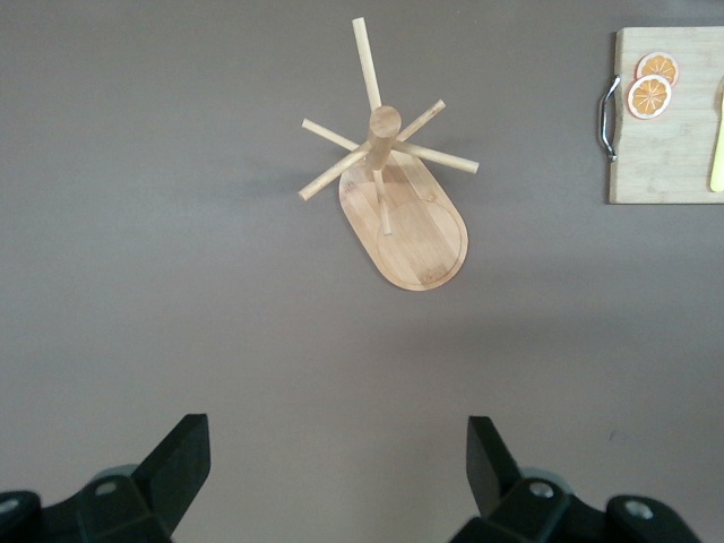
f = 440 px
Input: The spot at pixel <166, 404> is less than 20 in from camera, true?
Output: No.
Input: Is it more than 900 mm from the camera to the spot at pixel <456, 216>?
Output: No.
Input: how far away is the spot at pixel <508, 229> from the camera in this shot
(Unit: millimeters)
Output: 631
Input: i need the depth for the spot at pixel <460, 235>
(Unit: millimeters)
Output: 620
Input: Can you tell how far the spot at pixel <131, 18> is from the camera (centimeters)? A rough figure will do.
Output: 59
